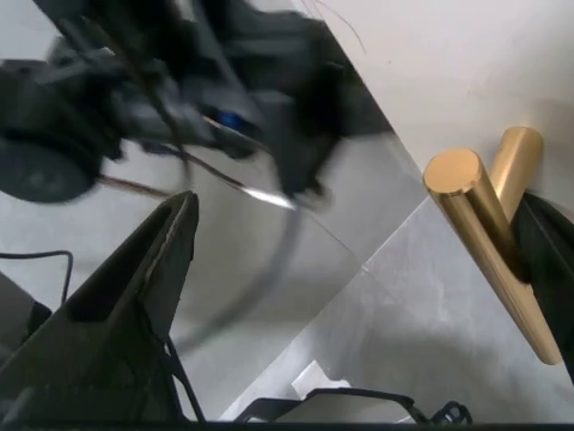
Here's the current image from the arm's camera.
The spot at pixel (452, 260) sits 79.2 cm from the camera.
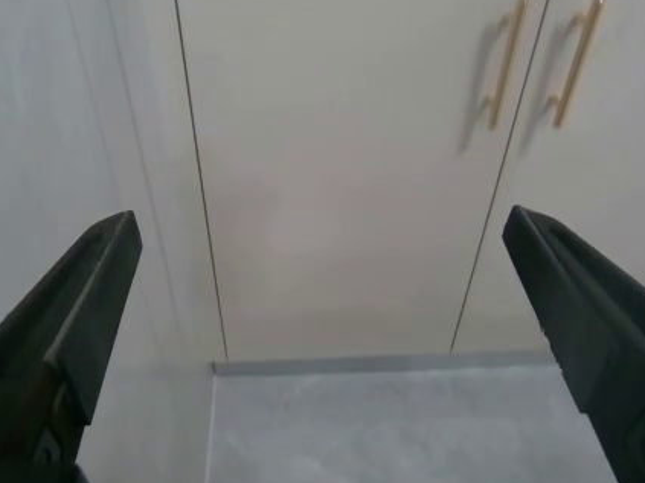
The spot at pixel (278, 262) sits 70.9 cm from the camera.
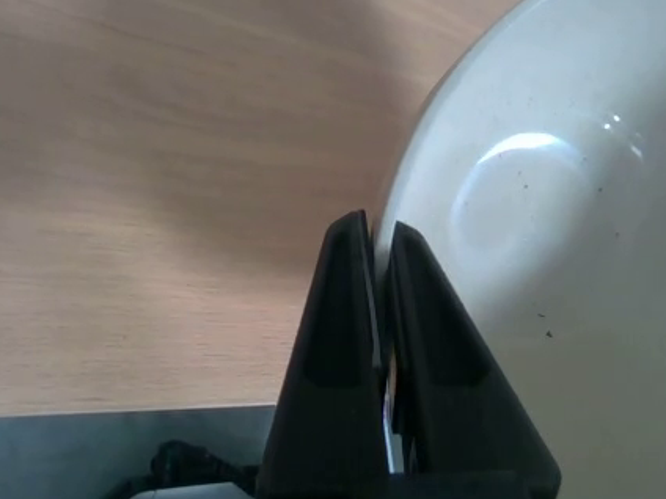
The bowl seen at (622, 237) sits 16.3 cm from the camera.
